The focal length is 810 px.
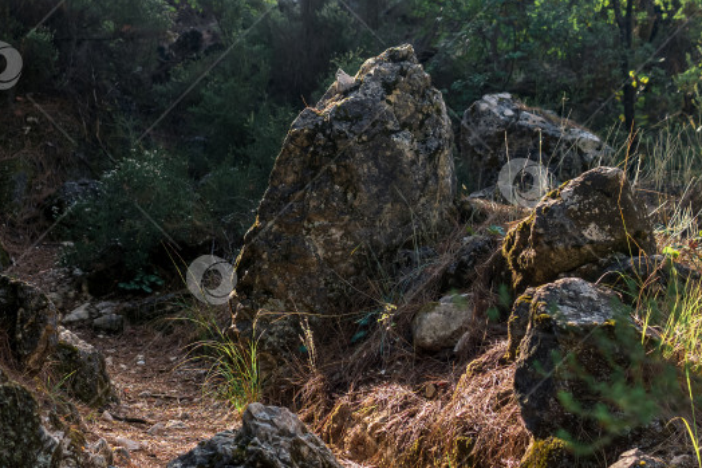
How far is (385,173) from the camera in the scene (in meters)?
5.22

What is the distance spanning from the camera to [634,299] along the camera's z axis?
382 centimetres

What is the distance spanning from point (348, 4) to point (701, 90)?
178 inches

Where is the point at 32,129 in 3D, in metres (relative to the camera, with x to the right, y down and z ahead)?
(-3.75, -1.23, 9.20)

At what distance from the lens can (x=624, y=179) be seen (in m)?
4.10

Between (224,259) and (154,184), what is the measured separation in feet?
3.27

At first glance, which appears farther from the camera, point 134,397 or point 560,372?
point 134,397

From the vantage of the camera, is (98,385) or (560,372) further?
(98,385)

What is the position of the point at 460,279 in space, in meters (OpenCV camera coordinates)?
(0.63, 0.26, 4.78)

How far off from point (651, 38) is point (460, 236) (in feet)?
21.7

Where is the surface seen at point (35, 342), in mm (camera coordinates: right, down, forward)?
(-1481, 511, 3710)

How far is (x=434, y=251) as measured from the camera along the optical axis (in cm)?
521

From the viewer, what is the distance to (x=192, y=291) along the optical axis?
6773 mm

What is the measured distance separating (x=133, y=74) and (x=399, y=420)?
7570 mm

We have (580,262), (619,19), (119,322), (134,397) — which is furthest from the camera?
(619,19)

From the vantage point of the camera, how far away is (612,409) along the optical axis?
3218 millimetres

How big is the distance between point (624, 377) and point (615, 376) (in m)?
0.05

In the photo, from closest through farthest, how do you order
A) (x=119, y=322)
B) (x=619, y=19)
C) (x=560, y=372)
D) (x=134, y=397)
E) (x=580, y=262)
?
(x=560, y=372) → (x=580, y=262) → (x=134, y=397) → (x=119, y=322) → (x=619, y=19)

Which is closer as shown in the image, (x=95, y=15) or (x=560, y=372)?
(x=560, y=372)

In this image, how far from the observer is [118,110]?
996cm

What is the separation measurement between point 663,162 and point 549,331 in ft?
11.0

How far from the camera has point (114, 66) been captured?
10.1 m

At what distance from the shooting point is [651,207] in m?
5.74
